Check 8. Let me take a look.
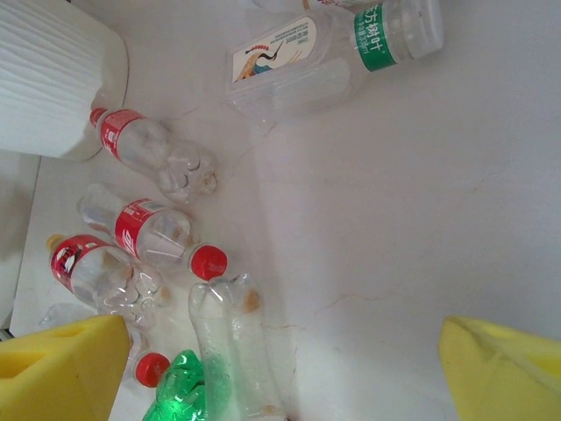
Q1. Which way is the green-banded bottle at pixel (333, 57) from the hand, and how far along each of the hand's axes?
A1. 3.4 cm right, 6.0 cm up and 18.7 cm forward

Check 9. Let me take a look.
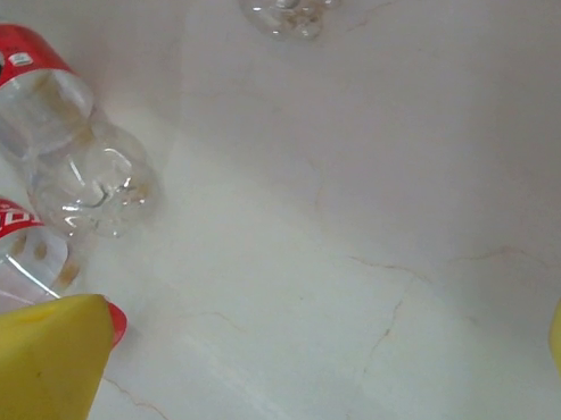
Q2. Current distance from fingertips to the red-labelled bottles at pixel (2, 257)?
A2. approximately 25.8 cm

